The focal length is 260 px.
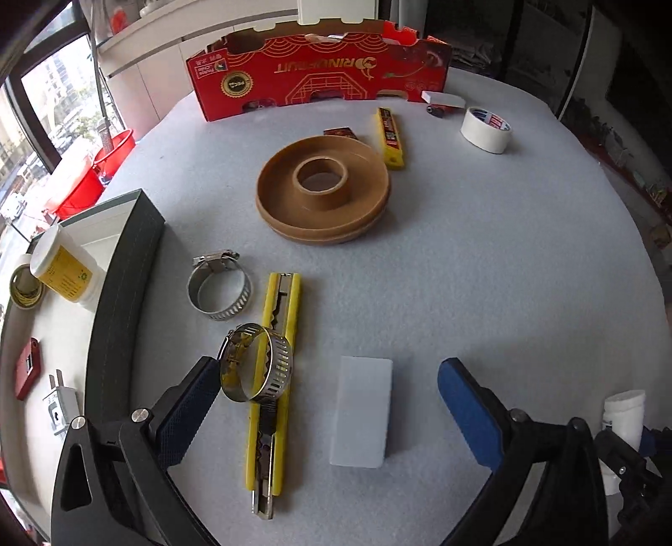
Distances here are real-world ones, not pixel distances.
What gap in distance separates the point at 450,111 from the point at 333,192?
0.23m

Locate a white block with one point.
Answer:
(363, 412)

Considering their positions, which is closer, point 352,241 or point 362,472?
point 362,472

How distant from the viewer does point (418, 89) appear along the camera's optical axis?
22.7 centimetres

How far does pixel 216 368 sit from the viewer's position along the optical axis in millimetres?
101

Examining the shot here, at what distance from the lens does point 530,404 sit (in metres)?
0.10

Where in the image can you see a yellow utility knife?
[268,420]

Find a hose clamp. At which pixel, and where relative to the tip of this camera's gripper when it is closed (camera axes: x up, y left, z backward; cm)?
[256, 363], offset (-0.2, 3.4, 1.5)

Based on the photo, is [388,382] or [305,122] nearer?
[388,382]

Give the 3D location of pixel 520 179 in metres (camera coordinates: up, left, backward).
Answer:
(0.103, -0.183, -0.181)

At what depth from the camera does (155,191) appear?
7.15 inches

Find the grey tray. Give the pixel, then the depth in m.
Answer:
[126, 269], 0.117 m

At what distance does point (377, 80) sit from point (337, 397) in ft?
1.00

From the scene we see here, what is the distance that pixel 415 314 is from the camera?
12.8 cm

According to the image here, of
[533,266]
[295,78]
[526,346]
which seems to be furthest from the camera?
[295,78]

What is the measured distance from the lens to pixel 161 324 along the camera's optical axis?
0.13 meters

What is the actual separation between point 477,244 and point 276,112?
0.783 ft

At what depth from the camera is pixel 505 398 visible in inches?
4.13

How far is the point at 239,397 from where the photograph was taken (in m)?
0.11

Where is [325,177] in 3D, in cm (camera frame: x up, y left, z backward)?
(7.2, 0.3, -16.0)

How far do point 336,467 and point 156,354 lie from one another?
0.372 feet

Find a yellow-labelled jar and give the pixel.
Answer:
(63,269)
